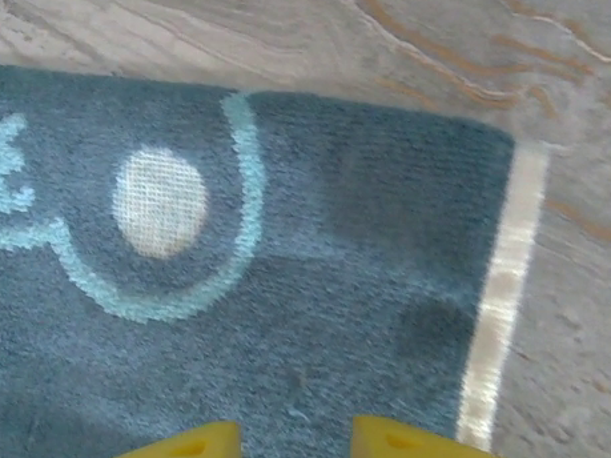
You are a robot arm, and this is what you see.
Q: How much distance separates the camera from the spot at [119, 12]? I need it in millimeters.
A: 149 mm.
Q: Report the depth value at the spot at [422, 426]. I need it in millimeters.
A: 113 mm.
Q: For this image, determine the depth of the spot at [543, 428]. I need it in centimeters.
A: 11.3 cm.
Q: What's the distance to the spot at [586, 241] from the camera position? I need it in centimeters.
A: 11.3 cm.
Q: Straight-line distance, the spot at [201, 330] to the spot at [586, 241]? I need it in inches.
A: 3.5 in.
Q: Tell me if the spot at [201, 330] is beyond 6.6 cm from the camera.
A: Yes.
